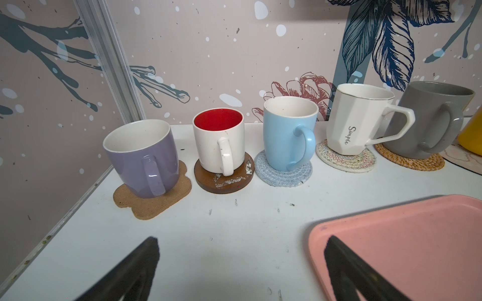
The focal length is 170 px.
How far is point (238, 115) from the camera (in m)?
0.289
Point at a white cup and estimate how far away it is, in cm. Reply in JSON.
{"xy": [360, 108], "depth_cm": 26.6}
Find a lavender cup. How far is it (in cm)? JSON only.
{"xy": [139, 139], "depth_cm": 27.6}
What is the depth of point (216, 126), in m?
0.312
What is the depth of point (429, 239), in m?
0.205
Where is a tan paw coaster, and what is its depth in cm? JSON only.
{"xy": [146, 207], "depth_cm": 24.8}
